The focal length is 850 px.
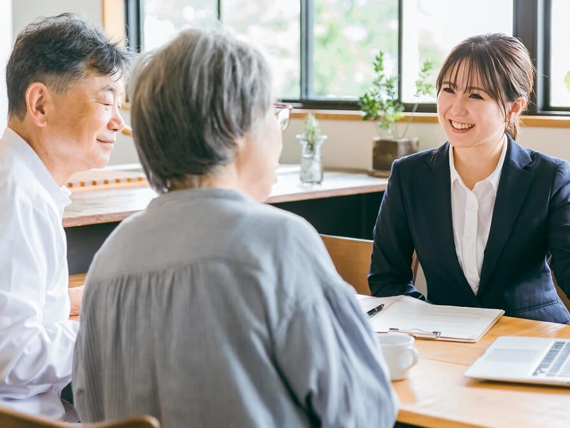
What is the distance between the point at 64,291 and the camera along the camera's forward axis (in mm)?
1597

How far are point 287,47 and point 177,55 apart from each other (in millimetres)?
3632

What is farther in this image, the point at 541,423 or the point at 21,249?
the point at 21,249

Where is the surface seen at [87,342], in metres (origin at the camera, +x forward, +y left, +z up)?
(1.15, 0.26, -0.17)

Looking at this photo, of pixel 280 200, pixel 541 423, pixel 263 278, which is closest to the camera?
pixel 263 278

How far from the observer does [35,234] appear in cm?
150

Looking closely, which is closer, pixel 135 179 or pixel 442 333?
pixel 442 333

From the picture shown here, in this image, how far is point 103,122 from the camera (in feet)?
5.69

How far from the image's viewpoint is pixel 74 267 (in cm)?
262

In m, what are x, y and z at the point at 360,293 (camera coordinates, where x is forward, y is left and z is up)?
(2.48, -0.22, -0.23)

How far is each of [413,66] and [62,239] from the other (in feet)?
9.12

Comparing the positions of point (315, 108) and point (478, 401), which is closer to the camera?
point (478, 401)

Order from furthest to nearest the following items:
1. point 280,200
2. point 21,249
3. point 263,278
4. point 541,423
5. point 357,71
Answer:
point 357,71 > point 280,200 > point 21,249 > point 541,423 > point 263,278

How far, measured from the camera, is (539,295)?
2092 mm

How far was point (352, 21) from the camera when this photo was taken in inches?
170

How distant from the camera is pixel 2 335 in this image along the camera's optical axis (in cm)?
145

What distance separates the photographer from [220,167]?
1088 millimetres

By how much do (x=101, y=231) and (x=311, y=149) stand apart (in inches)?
43.4

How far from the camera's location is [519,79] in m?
2.17

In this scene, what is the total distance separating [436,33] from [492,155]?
6.25 ft

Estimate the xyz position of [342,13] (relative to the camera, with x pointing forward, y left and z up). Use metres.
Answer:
(4.36, -0.30, 1.02)

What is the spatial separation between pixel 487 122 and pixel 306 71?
2443 millimetres

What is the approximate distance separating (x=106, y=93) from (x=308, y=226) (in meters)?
0.82
